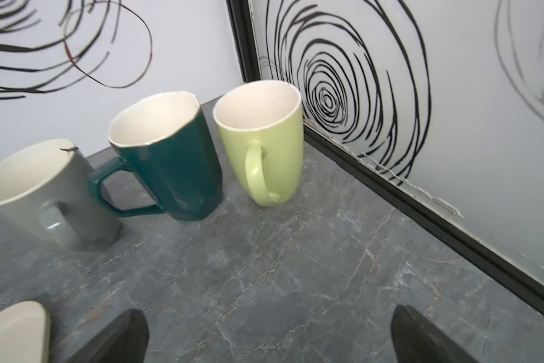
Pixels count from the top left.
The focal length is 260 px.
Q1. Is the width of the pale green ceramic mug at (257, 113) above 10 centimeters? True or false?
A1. false

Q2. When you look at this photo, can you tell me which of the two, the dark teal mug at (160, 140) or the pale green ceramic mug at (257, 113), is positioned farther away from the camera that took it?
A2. I'd go with the pale green ceramic mug.

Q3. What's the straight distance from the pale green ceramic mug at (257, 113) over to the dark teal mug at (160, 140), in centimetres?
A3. Straight line: 11.0 centimeters.

